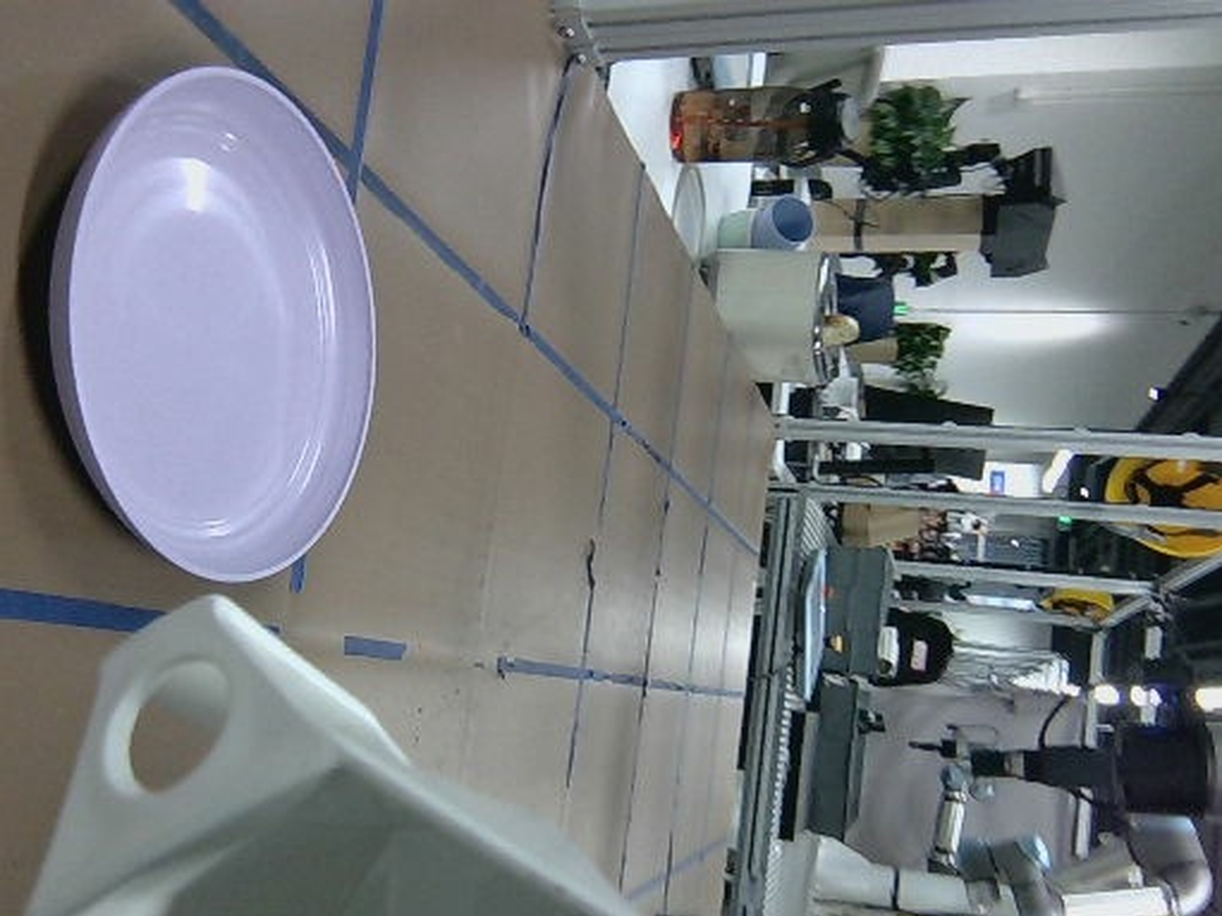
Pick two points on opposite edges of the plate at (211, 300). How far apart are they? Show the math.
Real span ≈ 19.0 cm
Edge pixels: (212, 68), (212, 577)
Apparent span = 577 - 68 = 509 px
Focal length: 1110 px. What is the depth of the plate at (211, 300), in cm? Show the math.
Distance = focal length × real span / apparent span = 1110 × 19.0 / 509 = 41.4 cm
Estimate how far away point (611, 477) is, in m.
1.017
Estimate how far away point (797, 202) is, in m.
1.604
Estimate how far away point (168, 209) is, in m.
0.420
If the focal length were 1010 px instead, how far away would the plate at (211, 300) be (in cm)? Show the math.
Distance = focal length × real span / apparent span = 1010 × 19.0 / 509 = 37.7 cm
